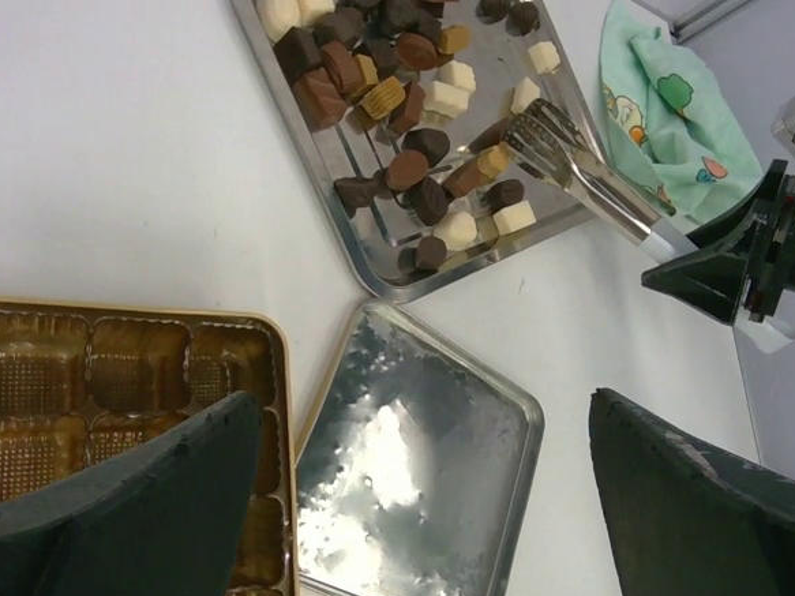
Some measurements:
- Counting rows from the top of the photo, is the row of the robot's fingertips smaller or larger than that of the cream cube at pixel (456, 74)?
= larger
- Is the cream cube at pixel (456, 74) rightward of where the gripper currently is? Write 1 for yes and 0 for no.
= 1
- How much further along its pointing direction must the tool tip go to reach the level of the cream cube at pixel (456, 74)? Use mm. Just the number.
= 389
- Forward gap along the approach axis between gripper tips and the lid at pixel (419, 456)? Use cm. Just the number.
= 11
